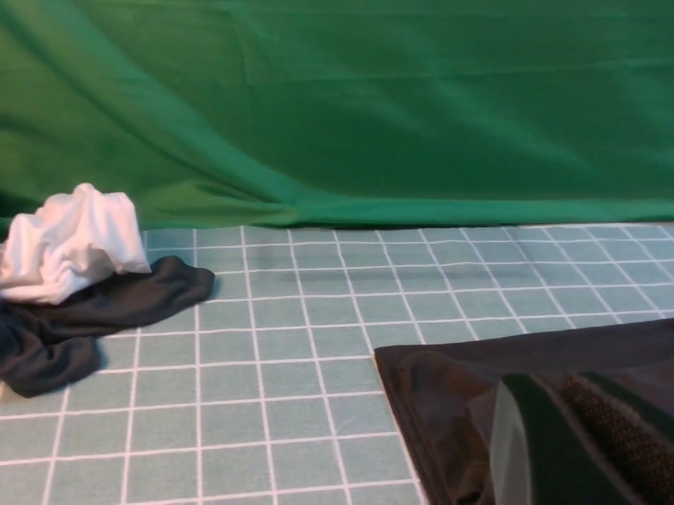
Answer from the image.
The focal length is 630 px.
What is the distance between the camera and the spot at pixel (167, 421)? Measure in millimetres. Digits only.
448
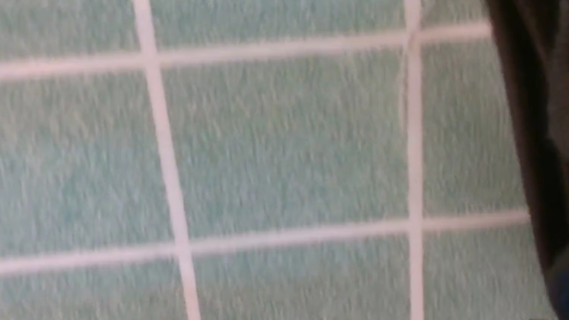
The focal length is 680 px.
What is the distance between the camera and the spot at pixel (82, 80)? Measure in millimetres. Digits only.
125
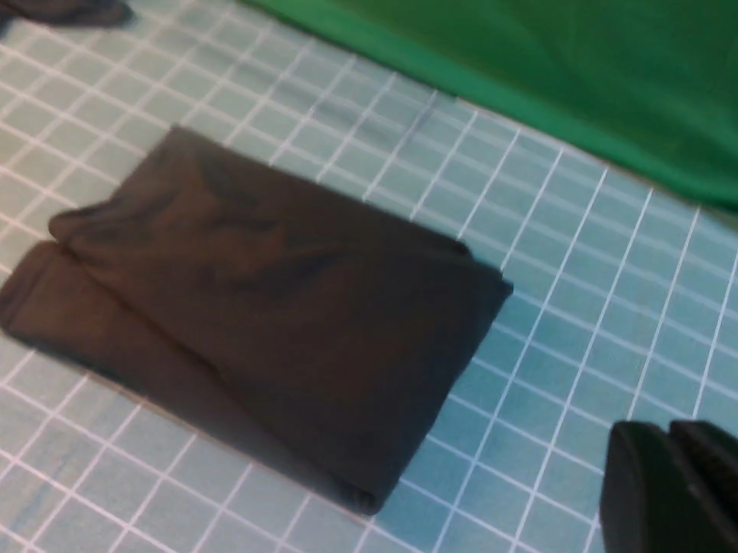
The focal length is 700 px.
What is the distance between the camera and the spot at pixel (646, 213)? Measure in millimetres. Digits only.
681
